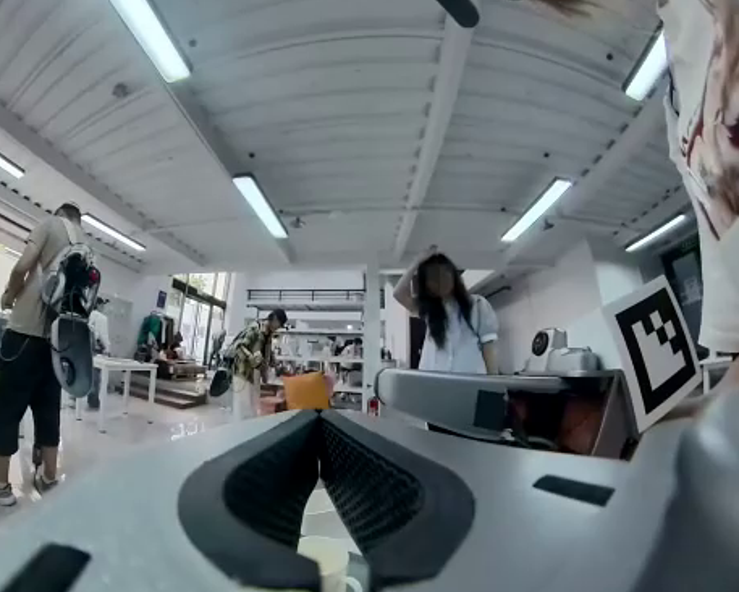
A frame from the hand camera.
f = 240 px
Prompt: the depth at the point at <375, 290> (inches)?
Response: 162.6

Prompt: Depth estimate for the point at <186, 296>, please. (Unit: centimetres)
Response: 469.3

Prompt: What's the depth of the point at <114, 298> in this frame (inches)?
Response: 124.2

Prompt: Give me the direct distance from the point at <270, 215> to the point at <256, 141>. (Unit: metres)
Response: 0.827

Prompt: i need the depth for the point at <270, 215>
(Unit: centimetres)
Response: 247.3

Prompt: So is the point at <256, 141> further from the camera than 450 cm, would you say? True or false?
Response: False.

